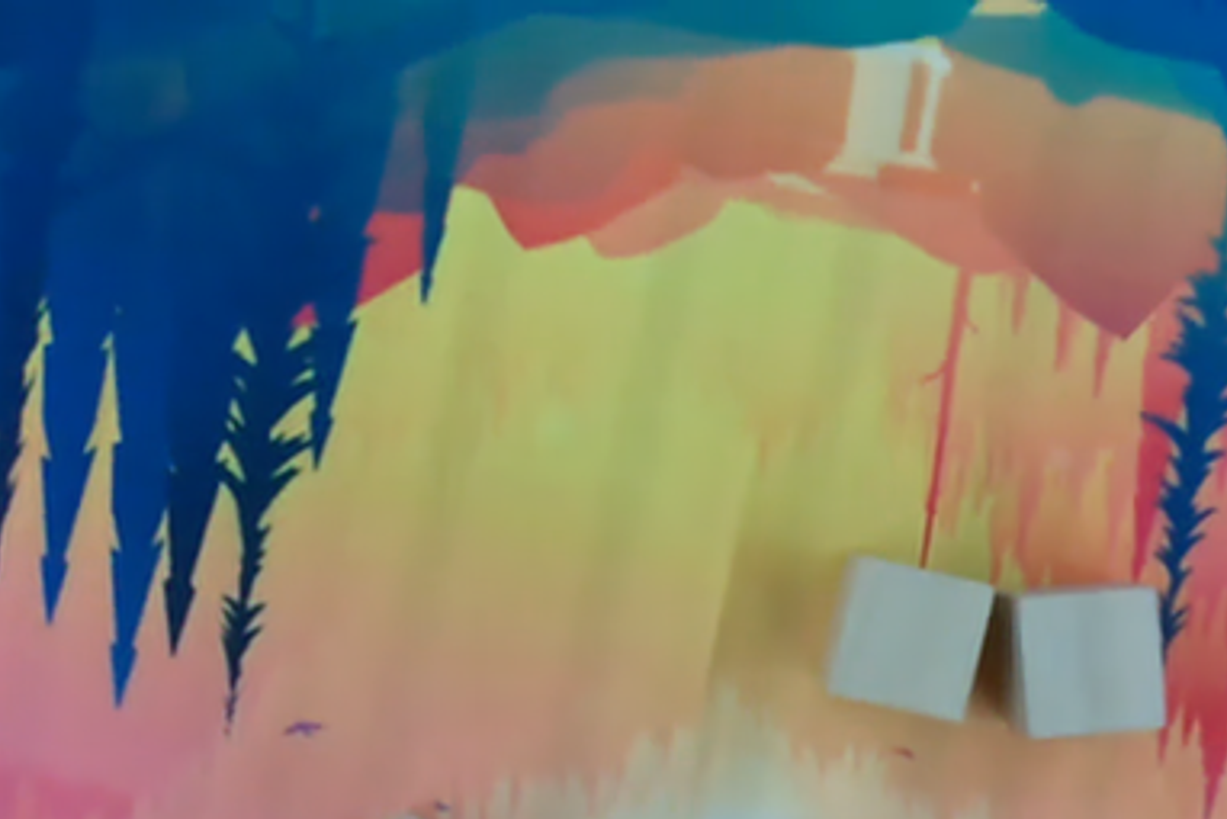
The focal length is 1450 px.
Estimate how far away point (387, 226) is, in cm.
32.5
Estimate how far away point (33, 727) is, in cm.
32.5
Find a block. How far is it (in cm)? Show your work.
Position in the image: (917, 611)
Edge pixels: (835, 623), (979, 656)
Apparent span = √((979 − 835)² + (656 − 623)²) = 148 px
Real span ≈ 3.1 cm
Distance from the camera = focal length × real span / apparent span = 1450 × 3.1 / 148 = 30.4 cm
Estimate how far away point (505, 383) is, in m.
0.328
